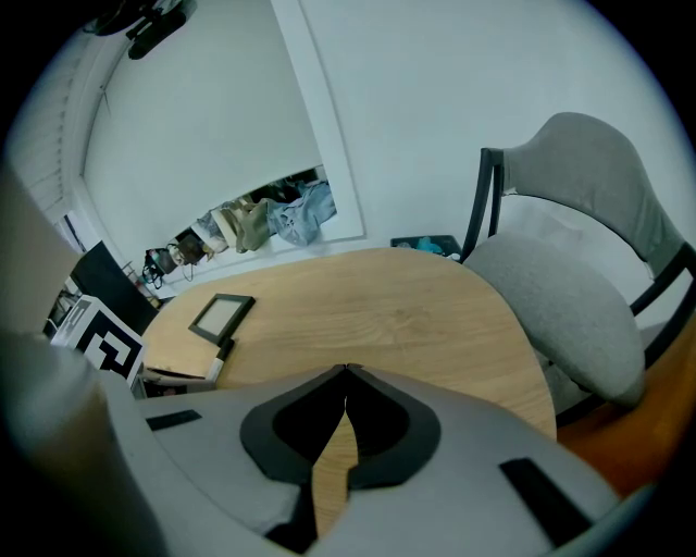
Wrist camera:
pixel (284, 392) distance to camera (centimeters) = 7
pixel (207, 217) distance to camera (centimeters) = 77
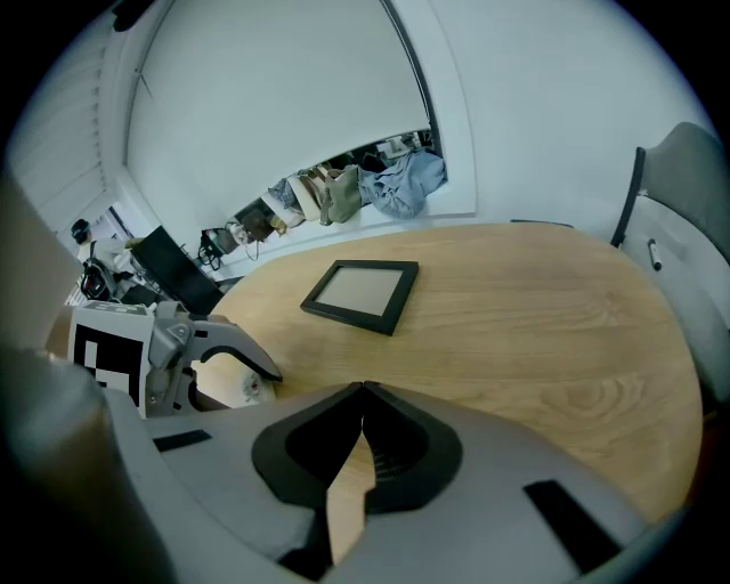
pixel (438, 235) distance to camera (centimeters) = 28
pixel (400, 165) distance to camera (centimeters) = 68
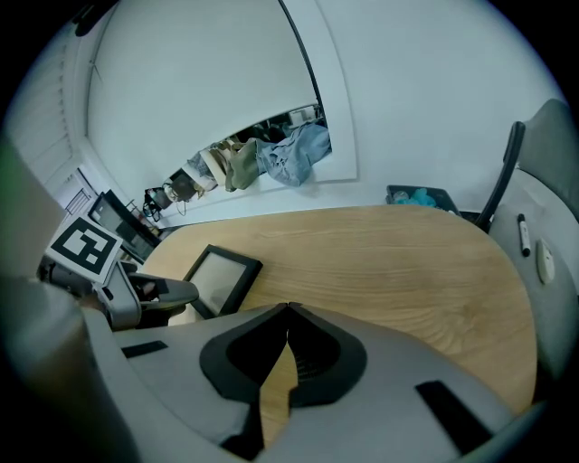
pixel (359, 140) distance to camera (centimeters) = 44
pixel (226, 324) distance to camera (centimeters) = 7
